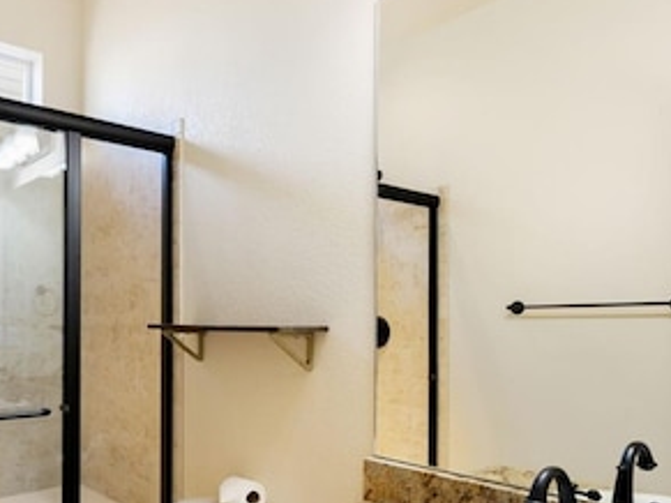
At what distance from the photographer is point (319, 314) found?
1.58 metres

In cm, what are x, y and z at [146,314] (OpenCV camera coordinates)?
(-70, 23, 211)

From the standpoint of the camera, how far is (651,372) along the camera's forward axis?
3.60 feet

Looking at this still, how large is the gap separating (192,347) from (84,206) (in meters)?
0.60

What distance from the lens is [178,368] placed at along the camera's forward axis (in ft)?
6.64

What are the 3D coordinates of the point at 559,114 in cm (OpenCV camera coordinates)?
(40, -24, 125)

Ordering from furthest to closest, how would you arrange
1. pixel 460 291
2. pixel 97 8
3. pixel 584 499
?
pixel 97 8 → pixel 460 291 → pixel 584 499

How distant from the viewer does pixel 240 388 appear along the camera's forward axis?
178 cm

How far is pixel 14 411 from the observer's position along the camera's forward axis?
188 cm

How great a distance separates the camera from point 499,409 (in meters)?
1.25

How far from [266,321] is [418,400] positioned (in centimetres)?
54

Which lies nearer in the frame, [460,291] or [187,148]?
[460,291]

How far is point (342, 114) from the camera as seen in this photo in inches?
62.6

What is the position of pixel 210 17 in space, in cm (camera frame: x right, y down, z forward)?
(-43, -75, 205)

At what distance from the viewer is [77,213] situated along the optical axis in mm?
1918

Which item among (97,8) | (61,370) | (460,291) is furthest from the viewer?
(97,8)

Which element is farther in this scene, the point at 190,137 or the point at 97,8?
the point at 97,8

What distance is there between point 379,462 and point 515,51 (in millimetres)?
907

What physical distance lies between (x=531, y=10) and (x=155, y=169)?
134cm

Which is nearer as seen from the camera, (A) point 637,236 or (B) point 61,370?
(A) point 637,236

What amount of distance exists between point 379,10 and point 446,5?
177 millimetres

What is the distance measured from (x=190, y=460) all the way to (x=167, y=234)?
806 mm

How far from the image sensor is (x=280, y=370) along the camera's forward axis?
1.67 m
